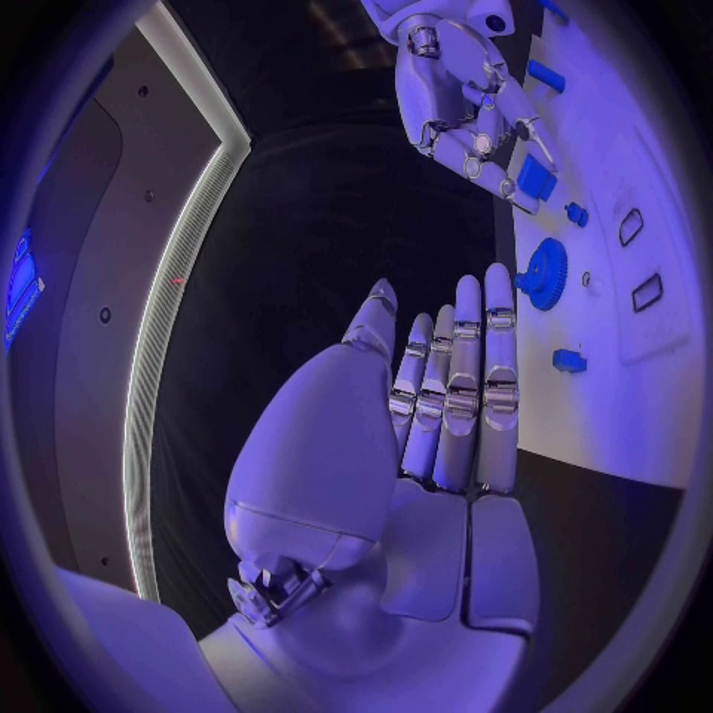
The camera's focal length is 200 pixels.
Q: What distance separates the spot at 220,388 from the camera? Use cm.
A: 74.4cm.
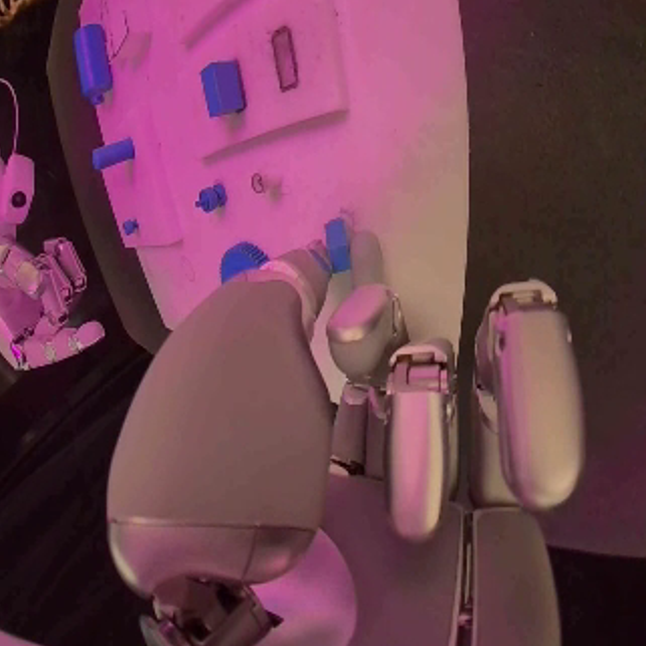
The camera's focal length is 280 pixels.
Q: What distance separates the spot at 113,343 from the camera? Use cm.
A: 96.2cm.
